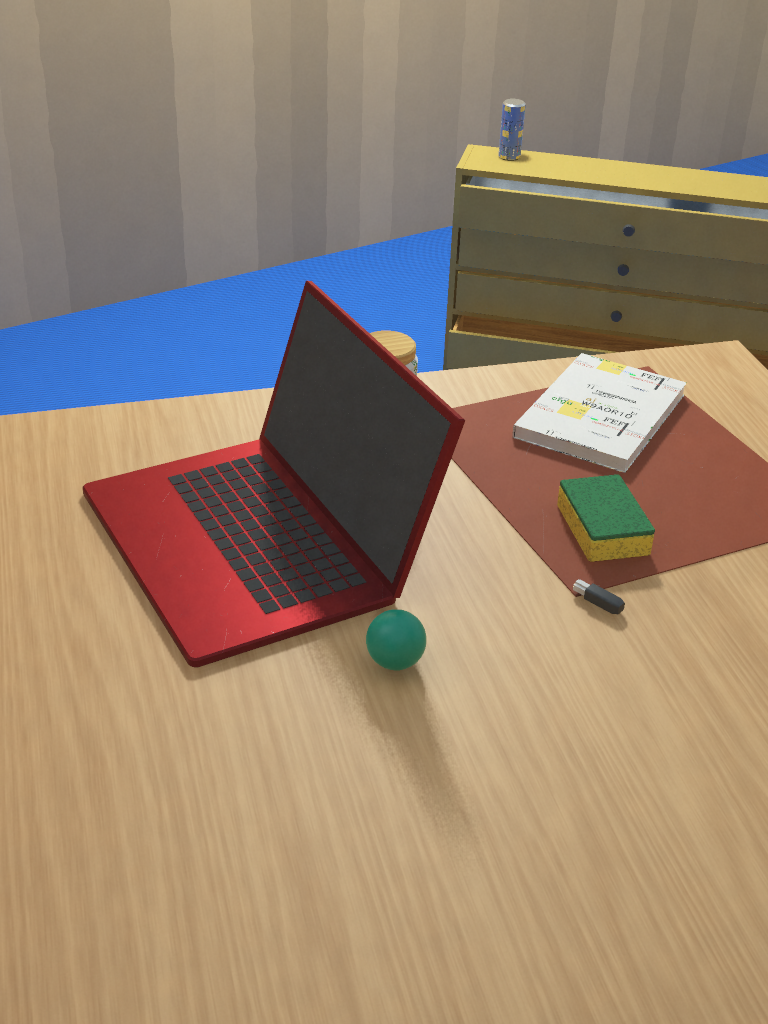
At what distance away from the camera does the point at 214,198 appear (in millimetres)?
3814

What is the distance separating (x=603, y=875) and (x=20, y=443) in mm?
856

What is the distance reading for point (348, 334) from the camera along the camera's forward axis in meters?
1.382

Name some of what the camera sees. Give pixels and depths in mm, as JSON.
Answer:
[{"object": "ball", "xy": [396, 639], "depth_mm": 1203}, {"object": "book", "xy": [600, 412], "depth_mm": 1597}]

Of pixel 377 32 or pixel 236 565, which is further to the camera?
pixel 377 32

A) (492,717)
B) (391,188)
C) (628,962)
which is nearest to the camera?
(628,962)

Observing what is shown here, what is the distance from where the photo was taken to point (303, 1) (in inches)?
143.63

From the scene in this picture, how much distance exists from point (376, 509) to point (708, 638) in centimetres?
35.2

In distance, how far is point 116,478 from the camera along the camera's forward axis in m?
1.463

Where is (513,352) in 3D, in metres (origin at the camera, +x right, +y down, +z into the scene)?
(0.316, -0.389, 3.216)

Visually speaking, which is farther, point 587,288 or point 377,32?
point 377,32

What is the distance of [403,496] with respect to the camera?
1.297 metres

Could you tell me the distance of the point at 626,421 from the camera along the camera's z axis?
5.190 ft

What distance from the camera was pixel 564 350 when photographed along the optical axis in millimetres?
3182

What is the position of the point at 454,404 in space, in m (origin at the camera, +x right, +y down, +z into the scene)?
(0.088, -0.134, 1.641)

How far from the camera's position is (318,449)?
1.430 m

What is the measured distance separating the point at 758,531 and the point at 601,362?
0.362m

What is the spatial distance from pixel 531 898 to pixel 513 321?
2380mm
